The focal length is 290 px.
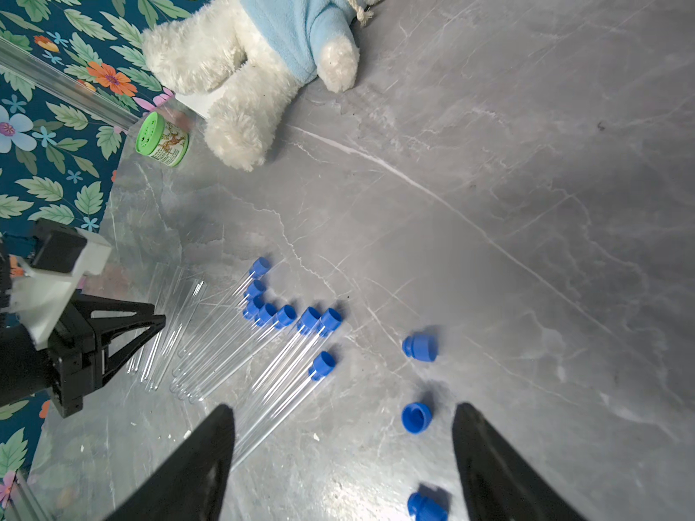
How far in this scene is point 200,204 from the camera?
1.343 feet

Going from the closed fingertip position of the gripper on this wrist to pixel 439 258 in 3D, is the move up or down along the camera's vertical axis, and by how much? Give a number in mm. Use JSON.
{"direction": "up", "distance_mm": 50}

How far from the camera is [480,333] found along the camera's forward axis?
0.610 ft

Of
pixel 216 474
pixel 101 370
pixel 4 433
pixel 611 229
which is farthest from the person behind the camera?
pixel 4 433

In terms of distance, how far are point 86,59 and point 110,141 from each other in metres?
0.178

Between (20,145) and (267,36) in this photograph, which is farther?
(20,145)

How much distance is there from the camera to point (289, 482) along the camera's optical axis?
0.764 feet

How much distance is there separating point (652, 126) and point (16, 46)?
3.109 feet

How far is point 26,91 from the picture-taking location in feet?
1.860

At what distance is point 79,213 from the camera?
25.00 inches

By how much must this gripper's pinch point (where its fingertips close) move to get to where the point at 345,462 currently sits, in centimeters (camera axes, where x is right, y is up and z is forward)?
(0.1, -8.6, 11.6)

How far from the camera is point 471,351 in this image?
0.186 meters

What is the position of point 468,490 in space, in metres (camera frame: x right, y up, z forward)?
(0.034, -0.062, 0.087)

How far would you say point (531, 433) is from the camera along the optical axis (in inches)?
6.38

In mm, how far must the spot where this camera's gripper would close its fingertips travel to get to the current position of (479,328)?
125

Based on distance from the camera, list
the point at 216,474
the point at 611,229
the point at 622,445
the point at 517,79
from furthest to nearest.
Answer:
the point at 517,79
the point at 611,229
the point at 622,445
the point at 216,474

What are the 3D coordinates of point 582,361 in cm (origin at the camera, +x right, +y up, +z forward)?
(12.1, -4.9, 15.8)

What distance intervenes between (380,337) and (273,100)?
0.251 meters

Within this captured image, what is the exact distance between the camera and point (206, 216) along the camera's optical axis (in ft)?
1.294

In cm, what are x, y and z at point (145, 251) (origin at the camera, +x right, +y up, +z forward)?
(-33.9, 1.5, 47.5)

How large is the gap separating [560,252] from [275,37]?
295mm

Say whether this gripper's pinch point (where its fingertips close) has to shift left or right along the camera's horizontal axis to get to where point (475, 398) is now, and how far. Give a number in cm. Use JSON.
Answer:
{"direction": "right", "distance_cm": 8.0}

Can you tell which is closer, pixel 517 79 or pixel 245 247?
pixel 517 79

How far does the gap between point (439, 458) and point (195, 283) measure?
32.6 cm

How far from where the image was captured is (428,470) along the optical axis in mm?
184

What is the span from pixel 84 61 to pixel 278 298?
66.9cm

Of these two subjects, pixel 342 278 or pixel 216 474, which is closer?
pixel 216 474
